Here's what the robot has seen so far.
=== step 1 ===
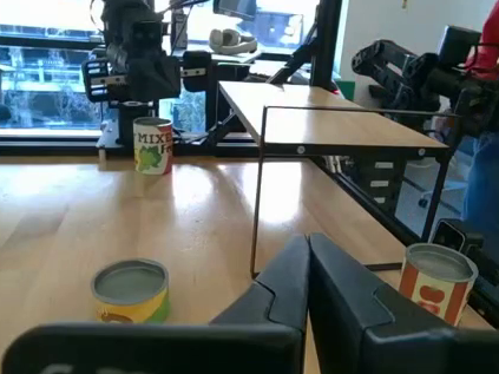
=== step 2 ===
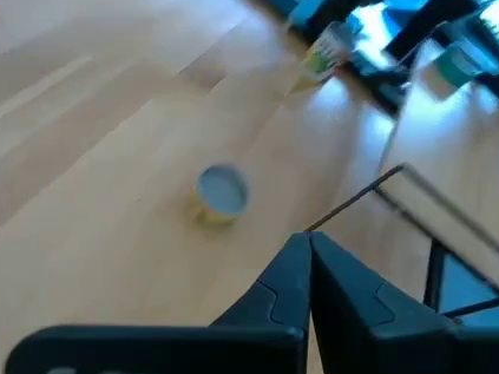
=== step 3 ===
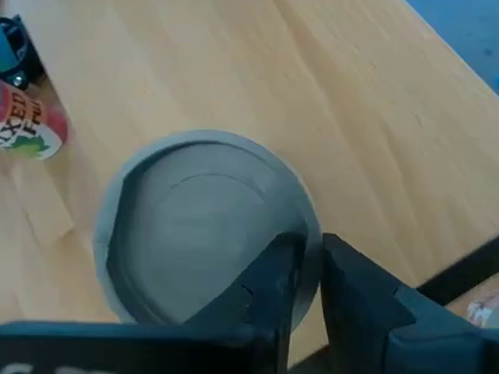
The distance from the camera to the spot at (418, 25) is 18.9 centimetres.
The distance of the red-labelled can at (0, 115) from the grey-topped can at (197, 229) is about 33.0 centimetres.
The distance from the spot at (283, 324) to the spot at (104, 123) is 20.5 centimetres.
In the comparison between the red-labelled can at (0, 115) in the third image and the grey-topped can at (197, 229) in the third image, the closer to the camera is the grey-topped can.
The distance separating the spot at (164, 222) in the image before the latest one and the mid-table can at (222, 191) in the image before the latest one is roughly 7.2 centimetres.
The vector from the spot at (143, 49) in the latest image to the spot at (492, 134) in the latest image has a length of 20.0 centimetres.
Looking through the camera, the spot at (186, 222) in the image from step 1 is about 50.6 centimetres away.
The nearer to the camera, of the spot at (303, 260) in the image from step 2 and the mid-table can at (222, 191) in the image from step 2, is the spot at (303, 260) in the image from step 2.
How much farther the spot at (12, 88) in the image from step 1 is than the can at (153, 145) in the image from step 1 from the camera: 213.8 centimetres.
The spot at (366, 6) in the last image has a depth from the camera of 19.9 centimetres.
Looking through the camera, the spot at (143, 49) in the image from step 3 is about 23.8 centimetres away.
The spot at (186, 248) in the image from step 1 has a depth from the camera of 44.8 centimetres.
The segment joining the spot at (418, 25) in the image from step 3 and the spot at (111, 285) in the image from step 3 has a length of 18.4 centimetres.
